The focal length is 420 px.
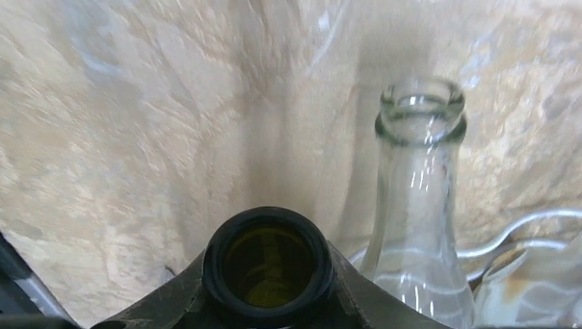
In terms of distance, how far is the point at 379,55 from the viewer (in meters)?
0.166

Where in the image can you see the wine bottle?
(268, 268)

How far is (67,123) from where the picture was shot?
0.170 metres

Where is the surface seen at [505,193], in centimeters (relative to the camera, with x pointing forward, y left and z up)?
(24.0, -12.2, -1.7)

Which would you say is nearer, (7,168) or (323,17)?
(323,17)

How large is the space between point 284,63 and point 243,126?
35 mm

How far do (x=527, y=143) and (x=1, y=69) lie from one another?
0.233 m

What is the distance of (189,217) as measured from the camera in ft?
0.731

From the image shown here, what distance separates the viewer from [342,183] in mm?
217

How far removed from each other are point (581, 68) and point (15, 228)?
280mm

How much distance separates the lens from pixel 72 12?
139 mm

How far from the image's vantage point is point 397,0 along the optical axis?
15.1cm

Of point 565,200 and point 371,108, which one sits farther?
point 565,200

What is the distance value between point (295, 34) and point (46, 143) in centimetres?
11.5

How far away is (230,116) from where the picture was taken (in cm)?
17.8

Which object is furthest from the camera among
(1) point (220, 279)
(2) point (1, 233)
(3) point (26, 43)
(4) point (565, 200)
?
(4) point (565, 200)

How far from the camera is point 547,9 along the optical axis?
0.525 ft

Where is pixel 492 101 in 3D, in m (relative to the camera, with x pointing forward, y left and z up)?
(0.189, -0.089, 0.028)

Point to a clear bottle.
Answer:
[420,209]
